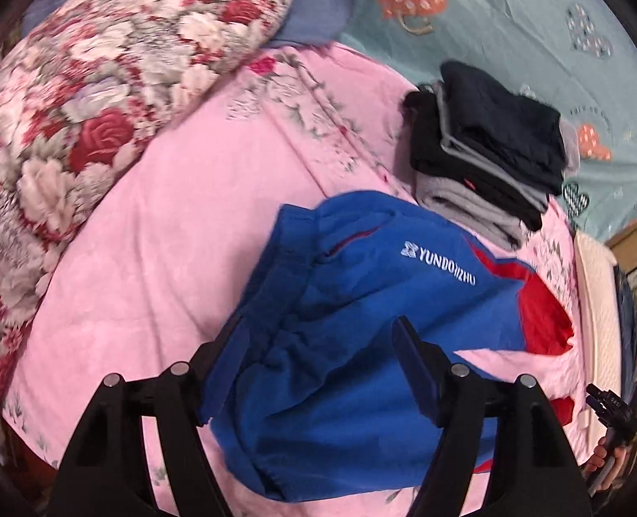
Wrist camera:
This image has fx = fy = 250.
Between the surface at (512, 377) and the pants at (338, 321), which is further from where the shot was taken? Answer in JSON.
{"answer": "surface at (512, 377)"}

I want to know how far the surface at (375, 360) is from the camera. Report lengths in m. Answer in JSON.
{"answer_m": 0.193}

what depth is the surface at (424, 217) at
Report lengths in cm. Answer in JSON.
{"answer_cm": 26.7}

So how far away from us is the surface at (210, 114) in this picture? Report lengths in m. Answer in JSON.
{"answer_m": 0.275}

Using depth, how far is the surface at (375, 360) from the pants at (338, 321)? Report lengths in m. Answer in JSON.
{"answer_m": 0.047}

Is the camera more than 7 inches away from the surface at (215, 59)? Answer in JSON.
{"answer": true}

